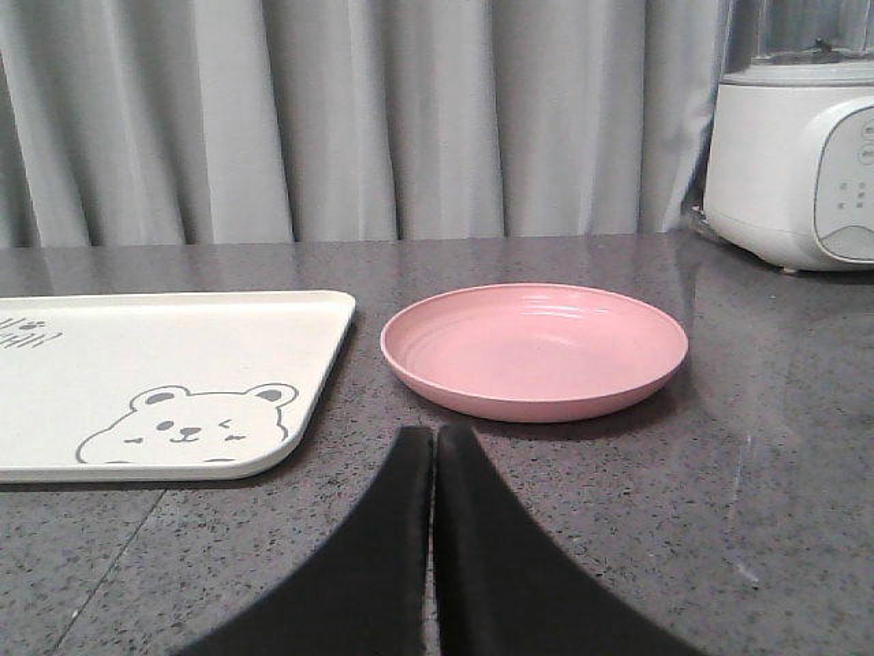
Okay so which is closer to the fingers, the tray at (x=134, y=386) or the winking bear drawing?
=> winking bear drawing
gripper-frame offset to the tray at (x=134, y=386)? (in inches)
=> left: 7.8, then down: 5.5, then forward: 12.0
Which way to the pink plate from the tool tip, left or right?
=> right
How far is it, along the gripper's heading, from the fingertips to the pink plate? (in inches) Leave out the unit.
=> 13.0
